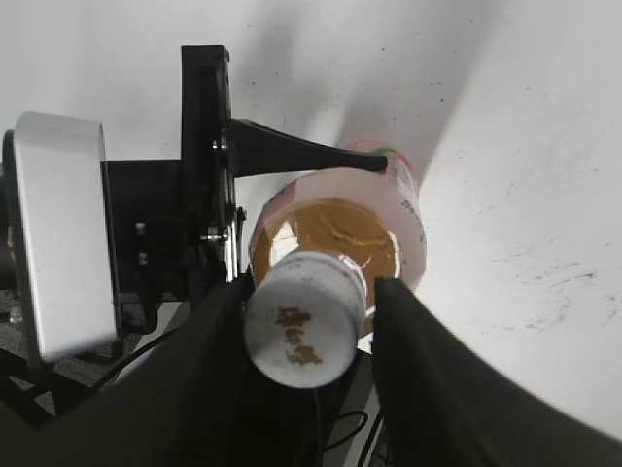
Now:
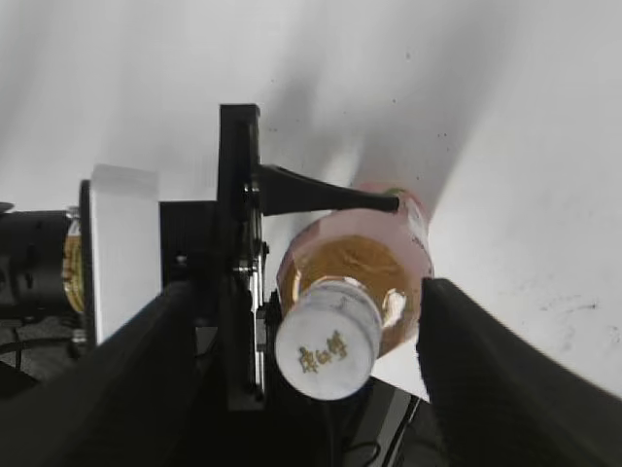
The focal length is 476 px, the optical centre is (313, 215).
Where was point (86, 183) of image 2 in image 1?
[11, 135]
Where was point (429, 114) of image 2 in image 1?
[421, 65]
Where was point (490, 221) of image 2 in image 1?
[484, 183]
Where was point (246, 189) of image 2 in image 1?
[215, 146]
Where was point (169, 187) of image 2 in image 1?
[135, 146]
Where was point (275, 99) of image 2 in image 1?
[252, 47]
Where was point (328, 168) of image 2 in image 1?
[311, 126]
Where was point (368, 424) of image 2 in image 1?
[354, 388]
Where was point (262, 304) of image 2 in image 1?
[238, 275]
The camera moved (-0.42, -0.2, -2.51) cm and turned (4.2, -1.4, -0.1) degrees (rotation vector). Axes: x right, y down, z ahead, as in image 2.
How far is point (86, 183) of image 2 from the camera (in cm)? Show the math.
Same point in image 1: (11, 135)
Lens distortion: small
Without the rotation = (11, 135) rotated by (-4.2, 1.4, 0.1) degrees = (30, 171)
Disparity in x = 30 − 86 = -56 px
Pixels from centre = 30 − 313 = -283 px
Depth = (focal length × move right − pixels from centre × move ahead) / disparity = (476 × (-0.42) − (-283) × (-2.51)) / (-56) = (-199.92 − 710.33) / (-56) = -910.25 / (-56) = 16.3 cm
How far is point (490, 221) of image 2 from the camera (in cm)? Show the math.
Same point in image 1: (484, 183)
Lens distortion: small
Without the rotation = (484, 183) rotated by (-4.2, 1.4, 0.1) degrees = (497, 218)
Disparity in x = 497 − 490 = 7 px, too small to triangulate
Estimated depth ≈ 33.2 cm
